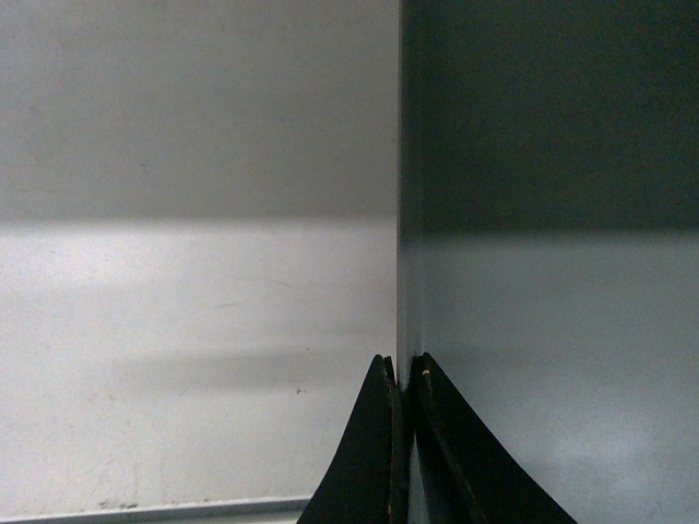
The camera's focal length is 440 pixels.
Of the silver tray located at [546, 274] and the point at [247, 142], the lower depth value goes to the silver tray located at [546, 274].
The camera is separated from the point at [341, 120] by 223 mm.
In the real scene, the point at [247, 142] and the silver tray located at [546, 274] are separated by 175 mm, point to point.
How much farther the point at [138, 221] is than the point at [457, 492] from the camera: 148 mm.
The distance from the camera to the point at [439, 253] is 120 mm.
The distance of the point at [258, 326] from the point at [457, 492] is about 146 mm.
